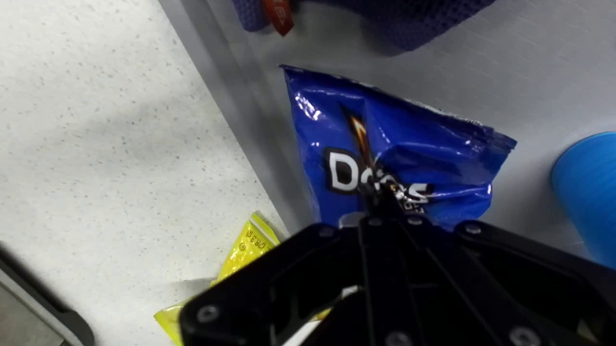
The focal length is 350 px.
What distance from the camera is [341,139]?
0.161m

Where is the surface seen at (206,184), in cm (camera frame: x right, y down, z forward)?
(-8.4, 1.2, 28.3)

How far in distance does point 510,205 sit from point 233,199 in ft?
0.702

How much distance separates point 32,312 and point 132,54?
1.020 feet

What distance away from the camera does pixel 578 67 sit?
7.97 inches

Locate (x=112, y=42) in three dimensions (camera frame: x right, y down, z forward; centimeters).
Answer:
(-12.8, -8.2, 22.6)

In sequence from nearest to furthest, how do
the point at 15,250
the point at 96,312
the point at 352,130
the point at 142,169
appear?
the point at 352,130 → the point at 142,169 → the point at 15,250 → the point at 96,312

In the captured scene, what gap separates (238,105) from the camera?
22.6 cm

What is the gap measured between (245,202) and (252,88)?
0.102m

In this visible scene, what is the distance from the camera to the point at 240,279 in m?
0.097

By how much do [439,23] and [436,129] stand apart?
64 millimetres

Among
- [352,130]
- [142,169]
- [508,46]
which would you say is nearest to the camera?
[352,130]

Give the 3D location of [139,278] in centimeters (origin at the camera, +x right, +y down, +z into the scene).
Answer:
(-17.7, 11.4, 36.3)

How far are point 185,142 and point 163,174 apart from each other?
40 millimetres

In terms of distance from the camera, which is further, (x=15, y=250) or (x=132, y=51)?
(x=15, y=250)

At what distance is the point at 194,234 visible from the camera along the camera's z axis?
31.8 cm

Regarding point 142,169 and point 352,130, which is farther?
point 142,169

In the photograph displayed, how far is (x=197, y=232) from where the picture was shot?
31.6 cm

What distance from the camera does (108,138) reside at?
26.8 centimetres

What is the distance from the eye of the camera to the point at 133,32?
0.725 feet

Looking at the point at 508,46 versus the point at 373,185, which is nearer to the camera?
the point at 373,185

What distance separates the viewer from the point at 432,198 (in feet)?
0.535

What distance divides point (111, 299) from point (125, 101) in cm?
25.3
